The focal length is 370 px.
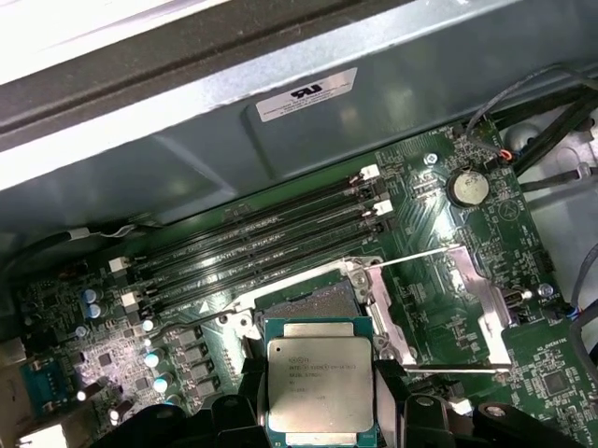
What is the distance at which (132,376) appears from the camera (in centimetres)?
21.7

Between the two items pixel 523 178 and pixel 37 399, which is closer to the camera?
pixel 37 399

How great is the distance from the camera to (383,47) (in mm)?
70

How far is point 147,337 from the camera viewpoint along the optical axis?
217 mm

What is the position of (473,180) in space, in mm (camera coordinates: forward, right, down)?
(212, 100, -28)

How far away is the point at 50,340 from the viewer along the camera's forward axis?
0.214 metres

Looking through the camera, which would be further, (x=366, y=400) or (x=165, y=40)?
(x=366, y=400)

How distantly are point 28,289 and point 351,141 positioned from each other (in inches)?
8.22

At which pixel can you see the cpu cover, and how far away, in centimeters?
[484, 297], 16.2 centimeters

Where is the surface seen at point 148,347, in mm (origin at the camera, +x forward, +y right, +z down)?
(217, -89, 70)

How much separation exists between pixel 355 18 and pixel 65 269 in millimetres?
220

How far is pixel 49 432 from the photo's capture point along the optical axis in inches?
7.36

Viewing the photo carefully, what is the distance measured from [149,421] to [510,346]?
0.657ft

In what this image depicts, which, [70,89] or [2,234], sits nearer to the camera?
[70,89]

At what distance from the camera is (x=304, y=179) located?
0.217m

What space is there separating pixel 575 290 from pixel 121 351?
25.5 centimetres

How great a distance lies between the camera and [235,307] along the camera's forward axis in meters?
0.215

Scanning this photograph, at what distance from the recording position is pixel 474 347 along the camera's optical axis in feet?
0.700

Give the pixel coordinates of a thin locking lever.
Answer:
[411,258]
